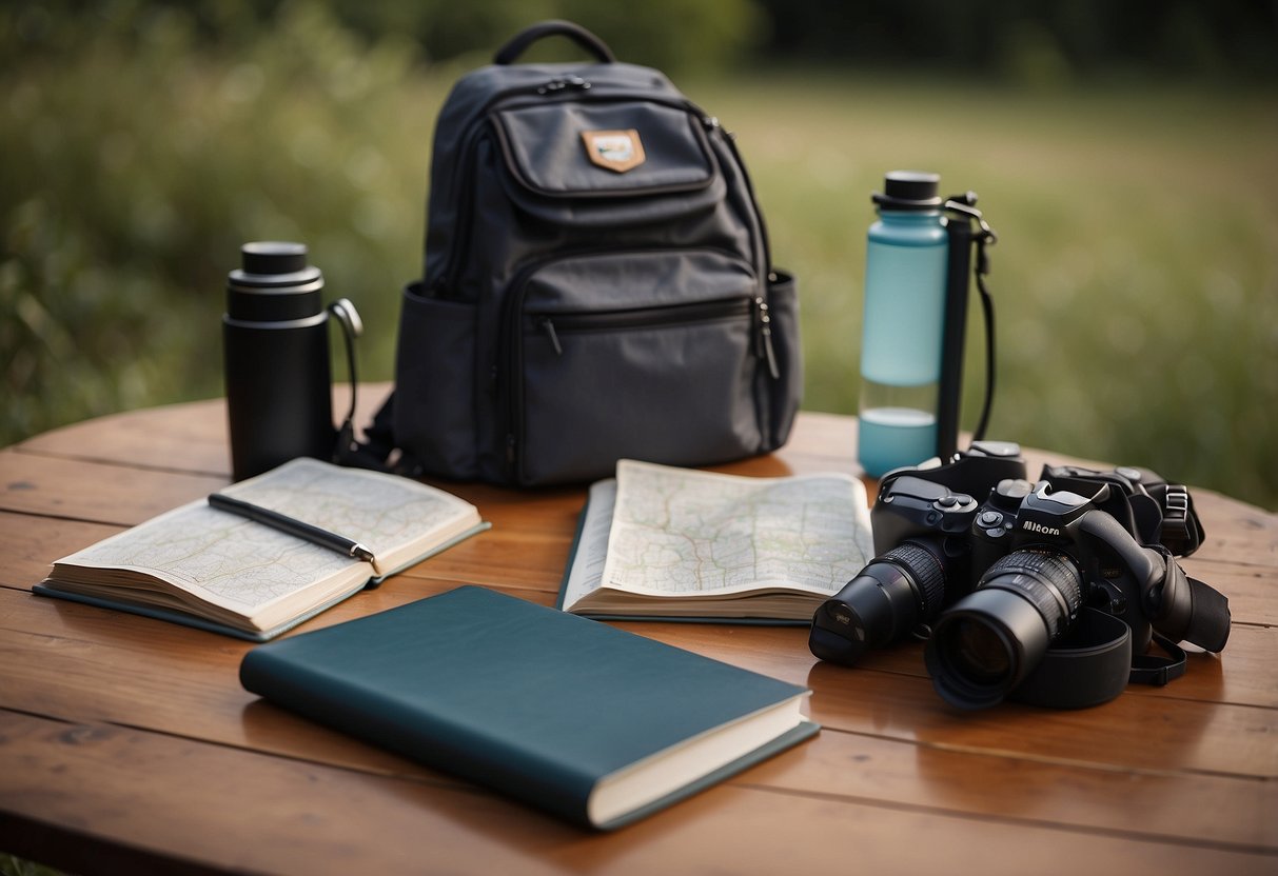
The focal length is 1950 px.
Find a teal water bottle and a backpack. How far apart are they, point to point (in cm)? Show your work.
Teal water bottle: at (904, 324), depth ≈ 156.6 cm
Backpack: at (589, 282), depth ≈ 154.0 cm
Gap in the image plane ≈ 25.4 cm
Depth gap = 156.6 − 154.0 = 2.6 cm
Distance = √(gap in the image plane² + depth gap²) = √(25.4² + 2.6²) = 25.5 cm
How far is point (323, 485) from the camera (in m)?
1.463
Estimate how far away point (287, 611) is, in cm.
127.6
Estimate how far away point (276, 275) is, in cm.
149.7
